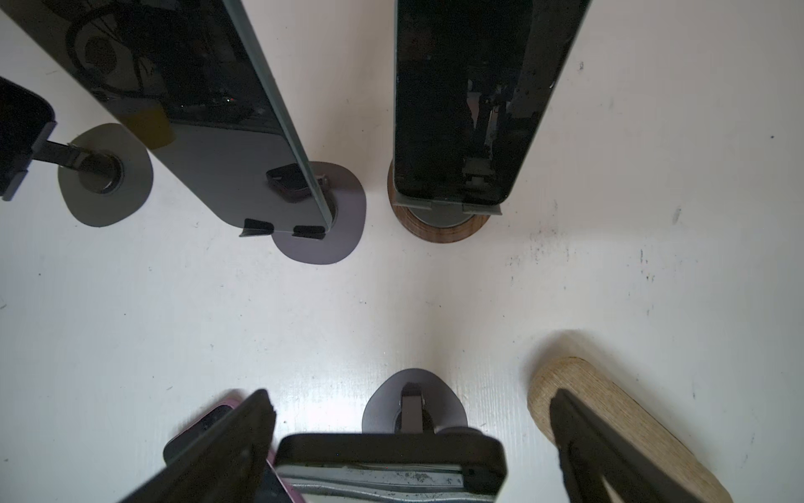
For the gripper to line up with the black phone at (481, 53), what vertical move in the gripper's own frame is needed? Tell me briefly.
=> Nudge it 0.10 m up.
How much distance separates the camera from the black phone at (481, 53)? Tell me briefly.
=> Depth: 0.12 m.
Could you tell me how far to the left or right the black phone at (481, 53) is from the fingers? Tell me briefly.
=> From here, 0.03 m right.
So how far away from us is the grey stand at (414, 404) in this picture? Tell me briefly.
=> The grey stand at (414, 404) sits about 0.22 m away.
